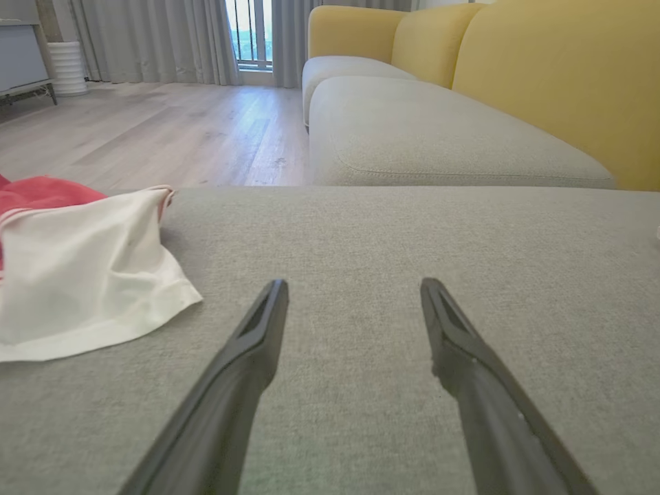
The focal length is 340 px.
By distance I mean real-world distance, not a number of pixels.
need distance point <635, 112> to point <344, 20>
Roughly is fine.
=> 228 centimetres
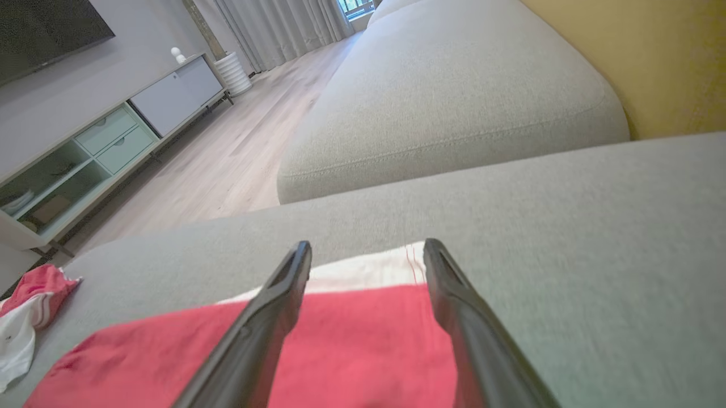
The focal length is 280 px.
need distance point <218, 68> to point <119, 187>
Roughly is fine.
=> 151 centimetres
